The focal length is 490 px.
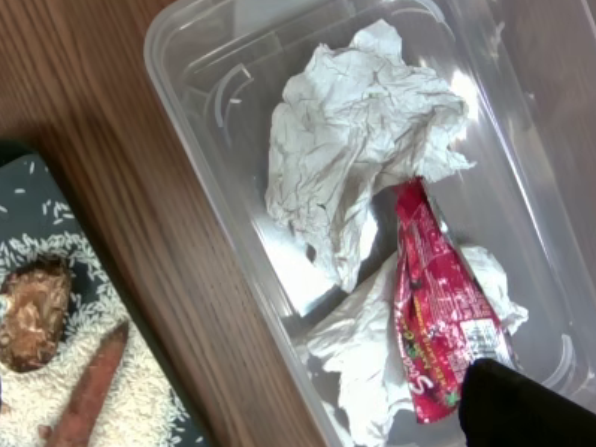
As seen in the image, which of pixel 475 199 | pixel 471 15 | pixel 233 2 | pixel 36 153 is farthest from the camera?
pixel 475 199

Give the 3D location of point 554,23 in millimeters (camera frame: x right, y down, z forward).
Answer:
(131, -104, 265)

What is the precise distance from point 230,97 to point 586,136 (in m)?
0.201

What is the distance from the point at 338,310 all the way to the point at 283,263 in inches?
1.72

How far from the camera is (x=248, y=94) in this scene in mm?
286

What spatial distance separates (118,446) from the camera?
1.003 ft

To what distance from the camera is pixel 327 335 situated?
0.291 meters

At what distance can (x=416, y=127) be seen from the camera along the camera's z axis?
290mm

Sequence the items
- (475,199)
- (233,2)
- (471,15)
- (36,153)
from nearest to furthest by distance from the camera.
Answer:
(233,2)
(36,153)
(471,15)
(475,199)

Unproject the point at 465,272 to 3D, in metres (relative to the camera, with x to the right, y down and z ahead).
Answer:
(0.091, 0.027, 0.284)

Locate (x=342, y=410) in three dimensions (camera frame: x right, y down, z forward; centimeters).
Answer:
(2.7, 11.9, 32.0)

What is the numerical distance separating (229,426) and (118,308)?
0.109 metres

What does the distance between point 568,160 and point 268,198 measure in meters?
0.183

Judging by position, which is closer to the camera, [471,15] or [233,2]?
[233,2]

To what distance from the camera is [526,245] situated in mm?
336

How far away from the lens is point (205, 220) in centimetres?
29.8

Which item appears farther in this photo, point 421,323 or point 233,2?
point 421,323

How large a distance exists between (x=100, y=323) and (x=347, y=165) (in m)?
0.180

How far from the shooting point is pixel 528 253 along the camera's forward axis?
1.105 ft

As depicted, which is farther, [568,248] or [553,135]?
[568,248]

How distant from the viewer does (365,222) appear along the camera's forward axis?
28.7cm

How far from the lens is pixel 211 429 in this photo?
0.321m
